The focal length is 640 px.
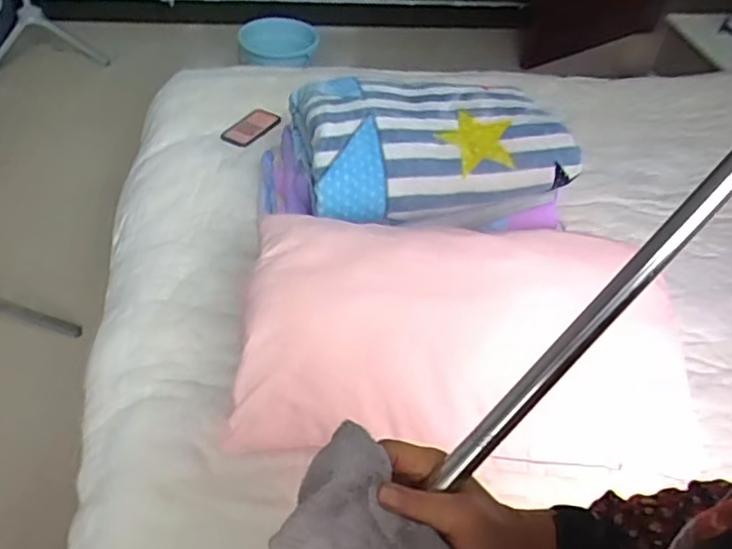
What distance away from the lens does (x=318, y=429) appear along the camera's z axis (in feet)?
2.678

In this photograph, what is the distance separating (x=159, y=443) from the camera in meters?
0.902

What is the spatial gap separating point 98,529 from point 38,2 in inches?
69.79

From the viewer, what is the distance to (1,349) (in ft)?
5.105

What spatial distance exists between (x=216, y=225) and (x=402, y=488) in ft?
2.949

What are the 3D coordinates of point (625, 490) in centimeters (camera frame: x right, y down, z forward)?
(36.2, 30.1, 89.7)

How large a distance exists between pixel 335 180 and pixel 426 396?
14.22 inches

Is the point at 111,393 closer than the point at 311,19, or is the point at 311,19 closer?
the point at 111,393

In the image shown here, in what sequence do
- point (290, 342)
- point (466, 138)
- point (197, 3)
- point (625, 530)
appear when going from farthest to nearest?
point (197, 3), point (466, 138), point (290, 342), point (625, 530)

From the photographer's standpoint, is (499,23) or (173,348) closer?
(173,348)

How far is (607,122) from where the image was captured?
1.408 m

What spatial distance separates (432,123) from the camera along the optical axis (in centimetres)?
103.9

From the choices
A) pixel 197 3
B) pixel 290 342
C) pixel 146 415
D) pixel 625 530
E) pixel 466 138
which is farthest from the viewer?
pixel 197 3

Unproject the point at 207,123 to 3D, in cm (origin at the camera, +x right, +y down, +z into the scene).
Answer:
(-33.6, -32.1, 136.5)

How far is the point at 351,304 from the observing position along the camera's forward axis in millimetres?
827

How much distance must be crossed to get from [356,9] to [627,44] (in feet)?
3.523

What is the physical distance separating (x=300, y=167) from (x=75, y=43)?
132.1 cm

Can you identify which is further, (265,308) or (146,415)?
(146,415)

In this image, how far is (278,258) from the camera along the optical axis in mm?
895

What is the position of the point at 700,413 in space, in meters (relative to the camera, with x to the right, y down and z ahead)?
(0.525, 0.218, 1.010)

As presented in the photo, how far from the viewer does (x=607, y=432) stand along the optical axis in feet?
3.003

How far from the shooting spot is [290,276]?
85.5 cm

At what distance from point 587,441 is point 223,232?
0.721m
